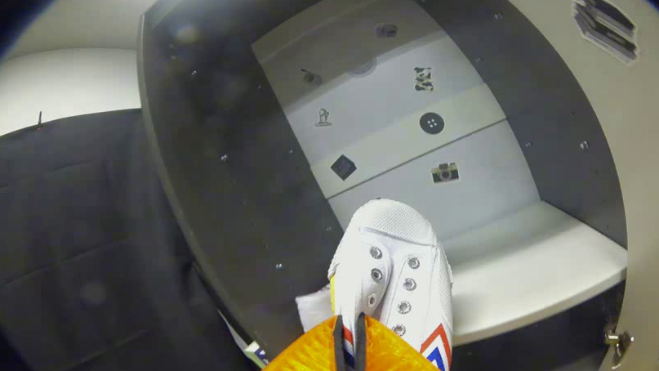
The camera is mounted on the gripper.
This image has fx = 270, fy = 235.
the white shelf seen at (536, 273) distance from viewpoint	191 millimeters
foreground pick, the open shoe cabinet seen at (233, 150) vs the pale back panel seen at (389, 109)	the open shoe cabinet
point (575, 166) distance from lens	198 millimeters
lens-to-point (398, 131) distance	433 millimeters
